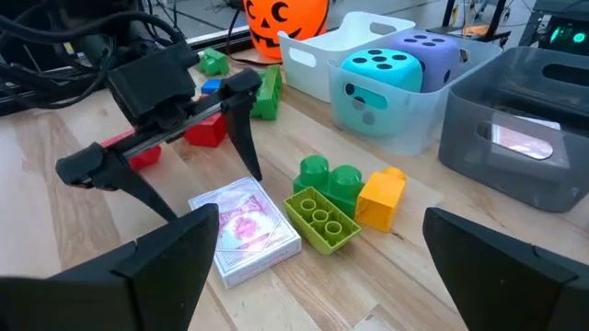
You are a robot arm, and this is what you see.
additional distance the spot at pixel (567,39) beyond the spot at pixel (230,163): 1.831m
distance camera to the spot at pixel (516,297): 0.068m
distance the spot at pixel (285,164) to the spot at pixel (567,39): 2.865m
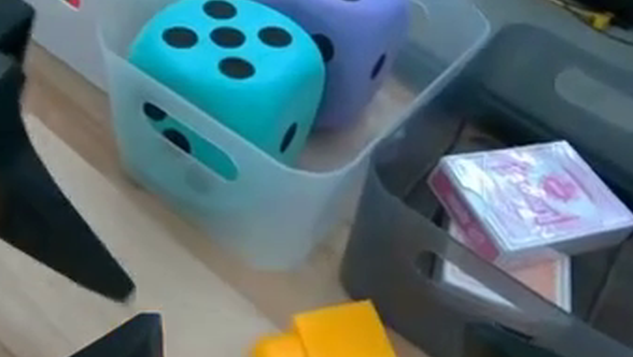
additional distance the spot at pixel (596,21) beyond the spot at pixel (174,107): 2.268m
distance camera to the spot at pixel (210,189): 0.293m
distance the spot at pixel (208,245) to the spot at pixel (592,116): 0.246m
